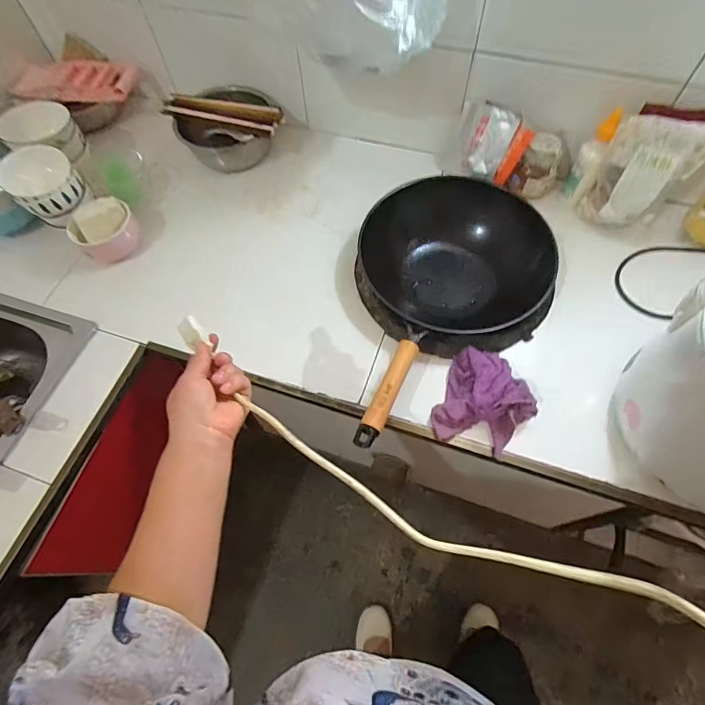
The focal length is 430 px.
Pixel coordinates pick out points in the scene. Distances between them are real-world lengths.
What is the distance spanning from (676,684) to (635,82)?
1388mm

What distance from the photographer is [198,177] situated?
0.885 metres

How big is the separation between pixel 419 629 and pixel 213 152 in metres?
1.313

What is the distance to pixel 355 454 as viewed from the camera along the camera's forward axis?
110.1cm

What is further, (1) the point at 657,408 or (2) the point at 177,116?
(2) the point at 177,116

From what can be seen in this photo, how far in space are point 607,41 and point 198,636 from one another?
956mm

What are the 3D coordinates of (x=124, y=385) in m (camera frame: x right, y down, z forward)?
(-0.380, 0.055, 0.714)

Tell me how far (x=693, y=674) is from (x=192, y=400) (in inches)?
56.96

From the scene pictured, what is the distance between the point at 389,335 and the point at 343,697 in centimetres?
52.2

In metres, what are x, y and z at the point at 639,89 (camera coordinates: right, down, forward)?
(0.471, -0.432, 0.701)

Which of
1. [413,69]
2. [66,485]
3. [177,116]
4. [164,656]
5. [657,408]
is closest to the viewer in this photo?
[164,656]

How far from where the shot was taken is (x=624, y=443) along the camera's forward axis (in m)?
0.592

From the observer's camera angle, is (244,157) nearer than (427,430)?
No

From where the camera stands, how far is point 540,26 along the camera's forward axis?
0.690 metres

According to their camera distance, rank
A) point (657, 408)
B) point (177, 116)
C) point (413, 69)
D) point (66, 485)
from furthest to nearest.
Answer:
point (177, 116) → point (413, 69) → point (66, 485) → point (657, 408)

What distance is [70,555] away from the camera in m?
0.680

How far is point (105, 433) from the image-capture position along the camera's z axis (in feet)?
2.291

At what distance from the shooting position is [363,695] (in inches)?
11.03

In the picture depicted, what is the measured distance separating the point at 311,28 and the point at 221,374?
1.727 feet

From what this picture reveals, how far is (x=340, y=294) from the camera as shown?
0.769 meters

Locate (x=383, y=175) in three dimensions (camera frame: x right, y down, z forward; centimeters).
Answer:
(6.4, -36.6, 88.4)

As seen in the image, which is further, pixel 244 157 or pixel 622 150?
pixel 244 157

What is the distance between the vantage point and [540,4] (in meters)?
0.670
